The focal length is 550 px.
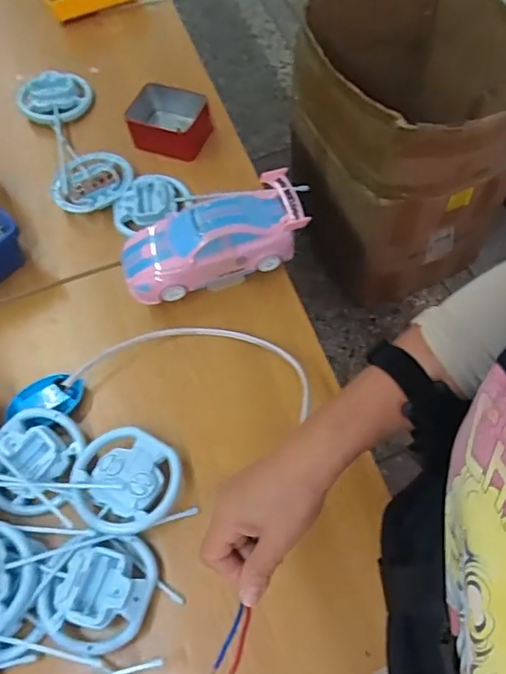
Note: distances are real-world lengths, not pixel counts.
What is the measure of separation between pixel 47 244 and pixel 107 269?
113 millimetres

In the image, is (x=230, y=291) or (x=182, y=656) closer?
(x=182, y=656)

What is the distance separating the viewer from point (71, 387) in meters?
0.58

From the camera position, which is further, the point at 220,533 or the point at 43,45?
the point at 43,45

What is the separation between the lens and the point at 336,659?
47.1 cm

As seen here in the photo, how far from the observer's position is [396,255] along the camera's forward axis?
4.002 feet

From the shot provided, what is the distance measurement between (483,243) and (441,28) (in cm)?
53.5

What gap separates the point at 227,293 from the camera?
62.4cm

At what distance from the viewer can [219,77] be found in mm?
1549

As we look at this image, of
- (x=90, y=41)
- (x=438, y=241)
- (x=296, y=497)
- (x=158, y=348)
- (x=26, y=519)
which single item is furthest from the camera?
(x=438, y=241)

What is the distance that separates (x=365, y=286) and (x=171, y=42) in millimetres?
697

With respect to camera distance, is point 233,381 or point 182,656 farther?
point 233,381

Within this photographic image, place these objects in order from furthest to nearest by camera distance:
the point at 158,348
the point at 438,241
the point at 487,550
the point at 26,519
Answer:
the point at 438,241 → the point at 158,348 → the point at 26,519 → the point at 487,550

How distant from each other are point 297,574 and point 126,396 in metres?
0.25

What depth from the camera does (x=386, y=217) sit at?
1089 mm

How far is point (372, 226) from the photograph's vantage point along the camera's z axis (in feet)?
3.67

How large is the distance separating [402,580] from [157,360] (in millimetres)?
349

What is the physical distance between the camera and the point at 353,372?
132.7 centimetres

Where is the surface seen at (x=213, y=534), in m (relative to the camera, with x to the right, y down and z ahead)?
(-0.027, 0.137, 0.379)

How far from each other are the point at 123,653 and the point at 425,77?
1.11 metres

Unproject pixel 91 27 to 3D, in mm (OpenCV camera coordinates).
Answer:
(-235, -452, 823)

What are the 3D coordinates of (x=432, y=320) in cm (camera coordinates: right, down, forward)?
(12.8, -1.1, 39.1)

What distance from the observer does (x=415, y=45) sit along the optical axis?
1.07 meters
